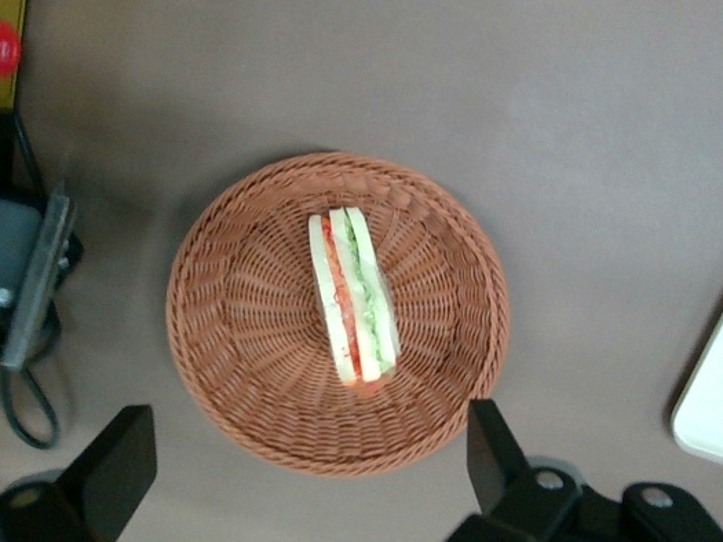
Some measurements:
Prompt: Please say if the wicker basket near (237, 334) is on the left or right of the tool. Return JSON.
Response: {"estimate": "left"}

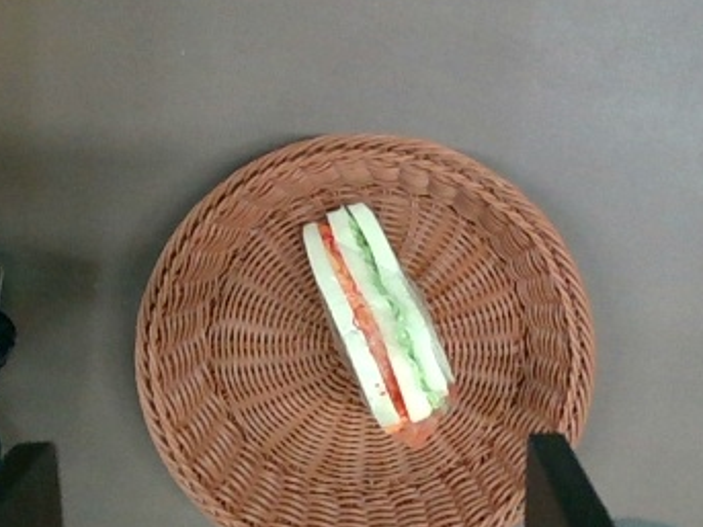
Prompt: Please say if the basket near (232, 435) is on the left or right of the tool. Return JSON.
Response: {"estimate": "left"}

